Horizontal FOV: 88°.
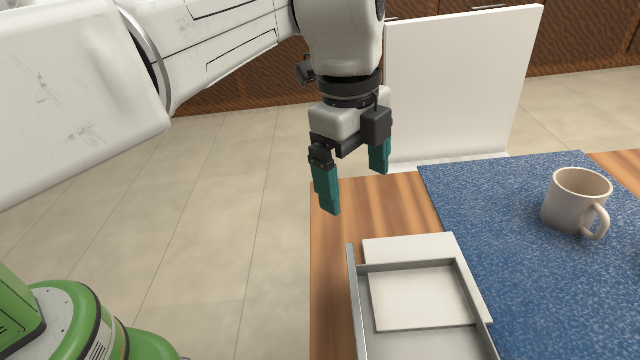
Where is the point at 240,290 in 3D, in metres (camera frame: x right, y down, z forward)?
(-0.342, 0.475, 1.431)

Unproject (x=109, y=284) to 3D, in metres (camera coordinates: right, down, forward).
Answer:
(-0.972, 0.482, 1.537)

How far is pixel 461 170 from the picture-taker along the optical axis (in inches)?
28.61

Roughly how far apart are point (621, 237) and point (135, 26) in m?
0.72

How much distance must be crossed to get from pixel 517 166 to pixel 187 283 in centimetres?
137.2

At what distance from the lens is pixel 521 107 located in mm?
2387

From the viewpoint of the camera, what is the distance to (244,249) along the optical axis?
1614 millimetres

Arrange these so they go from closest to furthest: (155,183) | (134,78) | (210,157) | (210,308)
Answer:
1. (134,78)
2. (210,308)
3. (155,183)
4. (210,157)

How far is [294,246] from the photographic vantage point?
5.227 feet

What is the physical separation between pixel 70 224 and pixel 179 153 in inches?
31.11

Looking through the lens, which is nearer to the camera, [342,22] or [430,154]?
[342,22]

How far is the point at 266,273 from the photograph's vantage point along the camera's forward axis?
1487mm

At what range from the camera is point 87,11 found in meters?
0.13

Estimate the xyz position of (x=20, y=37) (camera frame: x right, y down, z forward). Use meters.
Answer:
(-0.103, -0.049, 0.115)

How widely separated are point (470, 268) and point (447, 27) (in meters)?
0.71

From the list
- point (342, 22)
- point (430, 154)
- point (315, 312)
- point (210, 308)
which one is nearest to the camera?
point (342, 22)

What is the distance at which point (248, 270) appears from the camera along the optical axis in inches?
59.48

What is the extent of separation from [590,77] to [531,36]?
2.31 meters

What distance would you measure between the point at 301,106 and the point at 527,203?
2.35 meters

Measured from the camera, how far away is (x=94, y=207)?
2016 millimetres

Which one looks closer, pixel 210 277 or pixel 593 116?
pixel 210 277

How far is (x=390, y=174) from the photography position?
753mm
